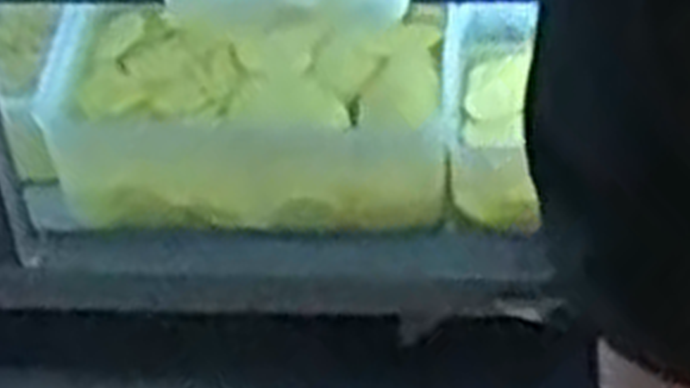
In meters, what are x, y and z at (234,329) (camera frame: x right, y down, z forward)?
(-0.112, 0.136, 1.710)

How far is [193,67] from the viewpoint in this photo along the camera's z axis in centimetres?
174.5

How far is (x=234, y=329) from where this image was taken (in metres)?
1.710

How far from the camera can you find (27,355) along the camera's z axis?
169.2 centimetres

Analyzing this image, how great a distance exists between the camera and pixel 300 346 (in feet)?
5.616

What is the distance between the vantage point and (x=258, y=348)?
5.611ft

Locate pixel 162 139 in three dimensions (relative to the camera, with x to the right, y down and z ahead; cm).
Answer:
(-18.1, -5.4, 167.5)

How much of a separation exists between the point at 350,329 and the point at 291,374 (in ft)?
0.245

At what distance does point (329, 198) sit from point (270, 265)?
9.3cm

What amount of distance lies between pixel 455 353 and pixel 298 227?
0.630 ft

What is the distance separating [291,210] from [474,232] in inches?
7.08

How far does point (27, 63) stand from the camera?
1.765 meters

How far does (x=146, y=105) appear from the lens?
5.566ft

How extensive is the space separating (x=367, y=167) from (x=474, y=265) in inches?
6.23

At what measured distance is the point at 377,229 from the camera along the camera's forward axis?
5.324ft

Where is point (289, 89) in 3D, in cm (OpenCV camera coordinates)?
(-5.7, -10.6, 171.6)

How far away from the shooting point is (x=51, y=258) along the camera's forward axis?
164.7 centimetres

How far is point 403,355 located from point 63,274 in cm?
34.4
